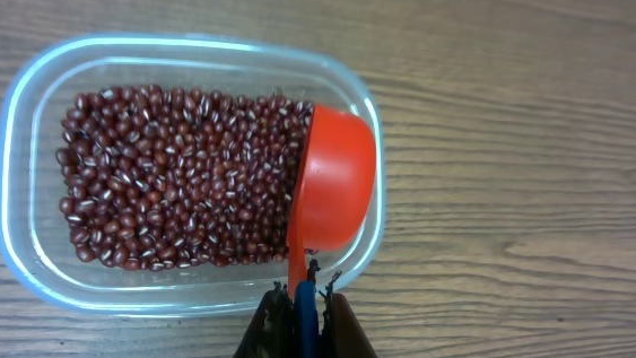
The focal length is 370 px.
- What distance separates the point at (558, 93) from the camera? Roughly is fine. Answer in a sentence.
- The distance from the camera to the point at (558, 93) is 0.31 m.
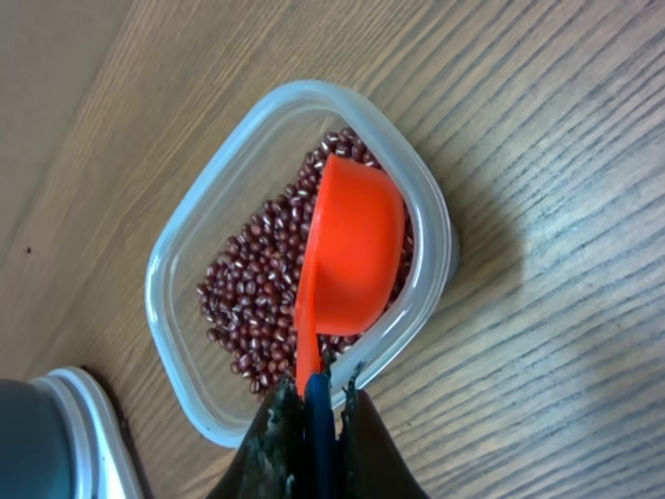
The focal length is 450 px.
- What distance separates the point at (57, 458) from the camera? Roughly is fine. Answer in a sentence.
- The distance from the camera to the point at (57, 458) is 0.34 m.
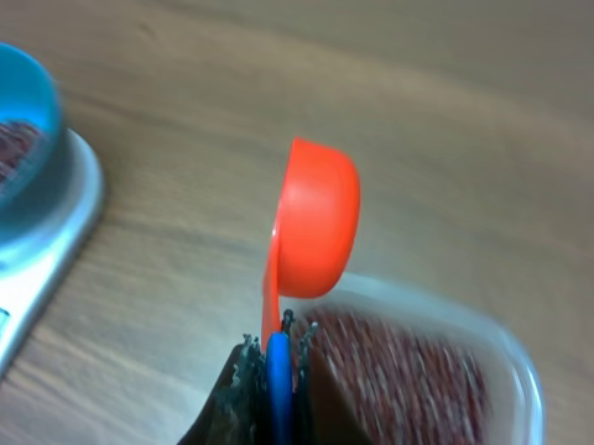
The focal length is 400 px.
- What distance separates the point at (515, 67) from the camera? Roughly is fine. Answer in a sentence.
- The distance from the camera to the point at (515, 67) is 0.44 m.
